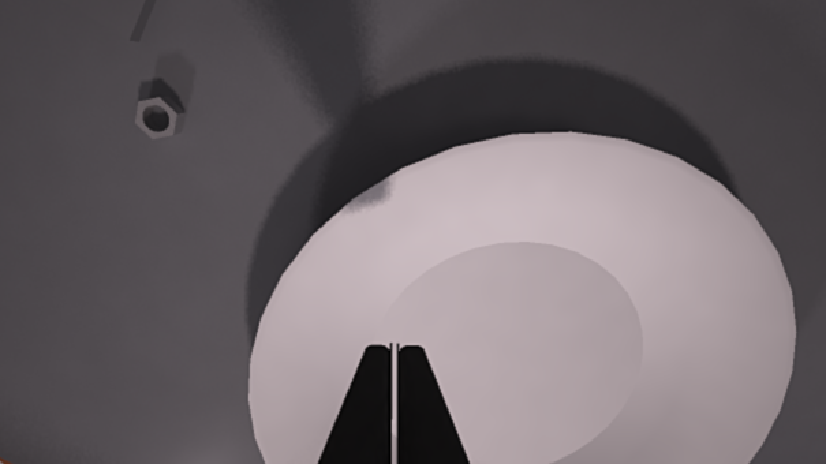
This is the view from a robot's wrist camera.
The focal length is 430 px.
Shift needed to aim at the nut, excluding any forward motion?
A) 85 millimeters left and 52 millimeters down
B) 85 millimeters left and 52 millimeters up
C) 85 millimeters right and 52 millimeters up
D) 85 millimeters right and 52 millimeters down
B)

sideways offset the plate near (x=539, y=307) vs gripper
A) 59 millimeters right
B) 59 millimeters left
A)

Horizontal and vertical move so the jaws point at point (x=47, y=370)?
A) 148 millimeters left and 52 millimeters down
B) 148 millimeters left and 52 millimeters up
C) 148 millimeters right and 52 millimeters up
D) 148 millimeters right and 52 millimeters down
A)

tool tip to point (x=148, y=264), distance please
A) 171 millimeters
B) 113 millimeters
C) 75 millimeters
B)

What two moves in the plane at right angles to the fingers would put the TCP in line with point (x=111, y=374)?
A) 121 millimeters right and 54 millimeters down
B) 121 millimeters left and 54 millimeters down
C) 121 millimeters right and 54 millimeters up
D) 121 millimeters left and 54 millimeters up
B)

